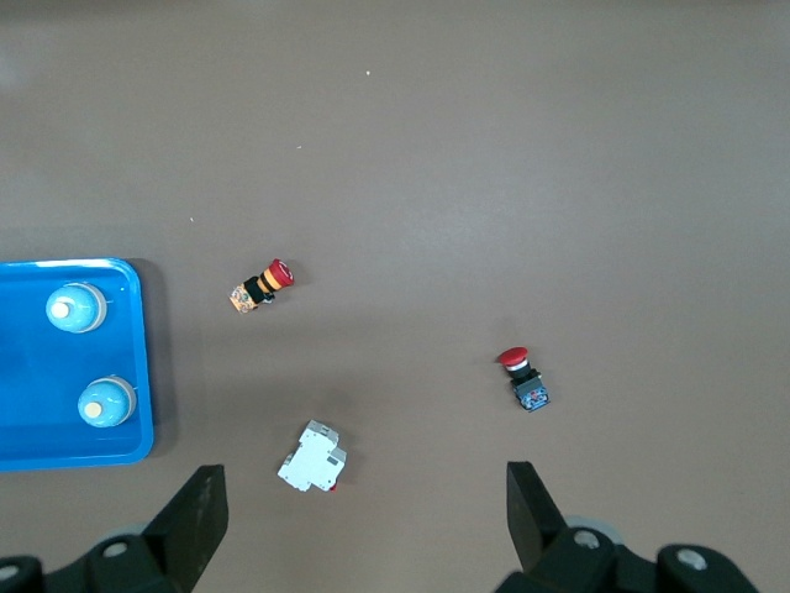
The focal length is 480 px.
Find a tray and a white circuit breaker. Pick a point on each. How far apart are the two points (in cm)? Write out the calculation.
Tray: pixel (51, 363), depth ≈ 62.6 cm
White circuit breaker: pixel (316, 463), depth ≈ 60.5 cm
Gap across the image ≈ 37.7 cm
Depth gap = 62.6 - 60.5 = 2.1 cm
Total distance = √(gap across the image² + depth gap²) = √(37.7² + 2.1²) = 37.8 cm
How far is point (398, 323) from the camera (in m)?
0.628
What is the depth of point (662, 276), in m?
0.626
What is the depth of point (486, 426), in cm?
64.0
